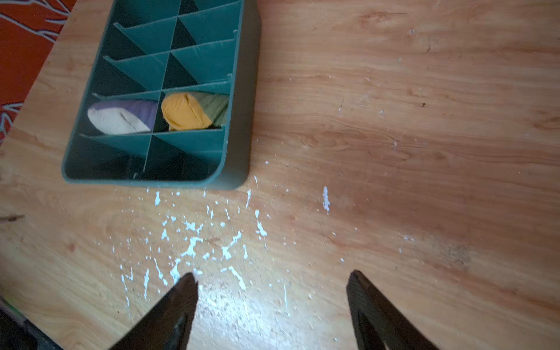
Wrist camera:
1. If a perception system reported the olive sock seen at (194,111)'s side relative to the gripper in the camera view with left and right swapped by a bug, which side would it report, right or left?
right
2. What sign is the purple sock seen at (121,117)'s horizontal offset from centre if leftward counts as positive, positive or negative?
positive
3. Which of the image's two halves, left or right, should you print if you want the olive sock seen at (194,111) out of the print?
right
